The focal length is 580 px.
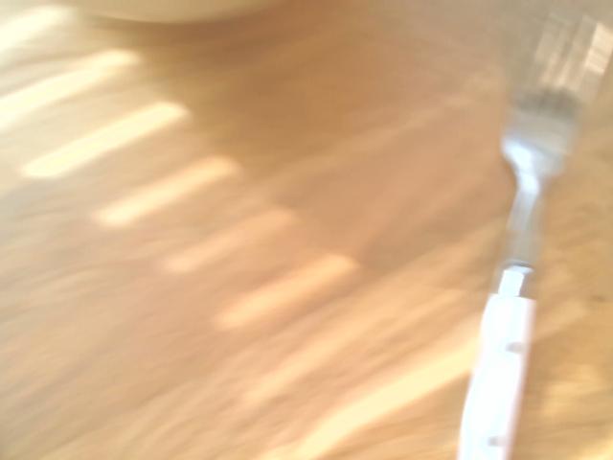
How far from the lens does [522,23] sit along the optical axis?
0.794 ft

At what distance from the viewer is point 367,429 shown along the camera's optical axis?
0.220 meters

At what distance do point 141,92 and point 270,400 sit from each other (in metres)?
0.129

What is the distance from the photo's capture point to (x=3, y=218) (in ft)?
0.728

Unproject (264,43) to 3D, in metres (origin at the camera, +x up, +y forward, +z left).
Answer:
(0.073, 0.234, 0.017)

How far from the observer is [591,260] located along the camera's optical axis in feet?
0.769

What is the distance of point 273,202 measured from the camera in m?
0.229

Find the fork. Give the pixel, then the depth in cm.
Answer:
[513,316], 22.9 cm

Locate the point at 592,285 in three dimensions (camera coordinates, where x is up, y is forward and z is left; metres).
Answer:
(-0.024, 0.233, -0.113)

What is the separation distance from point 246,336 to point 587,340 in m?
0.134

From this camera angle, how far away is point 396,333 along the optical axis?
226mm

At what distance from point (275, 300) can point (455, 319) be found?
0.071m

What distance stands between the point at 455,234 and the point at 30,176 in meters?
0.166

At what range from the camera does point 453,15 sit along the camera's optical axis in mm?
241

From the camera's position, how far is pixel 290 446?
8.53 inches
